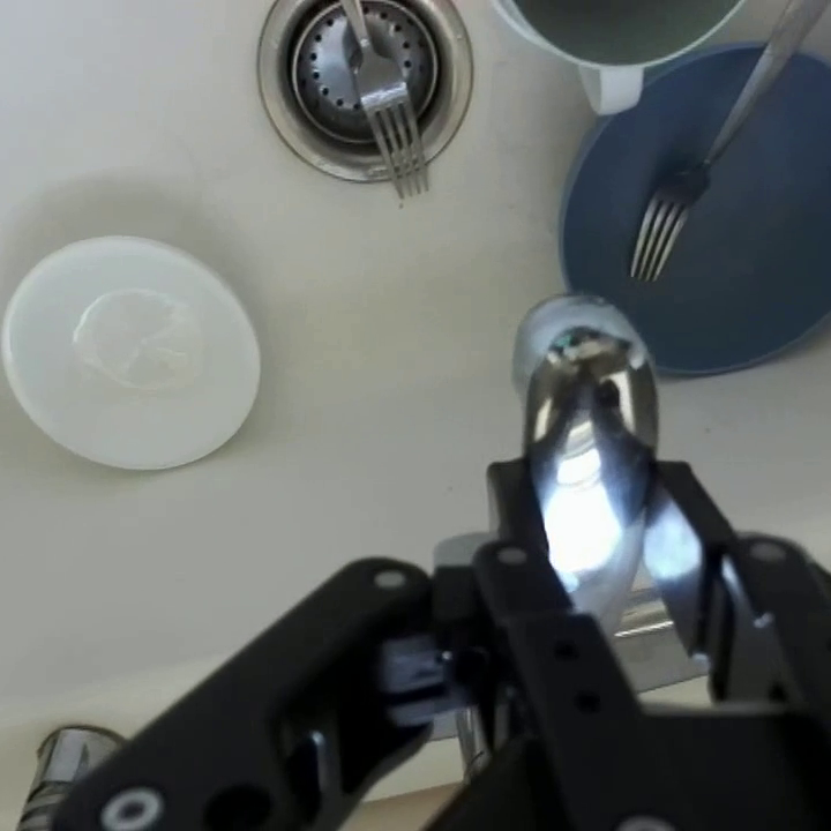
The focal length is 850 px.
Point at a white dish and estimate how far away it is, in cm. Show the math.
Position in the image: (128, 332)
Opposite edges: (2, 353), (259, 353)
Span in pixels = 259 - 2 = 257 px
Actual span ≈ 13.6 cm
Depth = focal length * actual span / span in pixels = 850 * 13.6 / 257 = 45.0 cm
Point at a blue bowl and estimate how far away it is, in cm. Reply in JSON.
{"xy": [780, 234], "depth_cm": 45.2}
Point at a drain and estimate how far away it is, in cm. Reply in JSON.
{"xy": [308, 47], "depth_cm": 43.8}
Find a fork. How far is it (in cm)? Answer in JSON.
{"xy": [380, 82], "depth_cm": 44.9}
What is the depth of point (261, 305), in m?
0.499
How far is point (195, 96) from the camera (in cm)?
44.3
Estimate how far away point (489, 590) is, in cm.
11.7
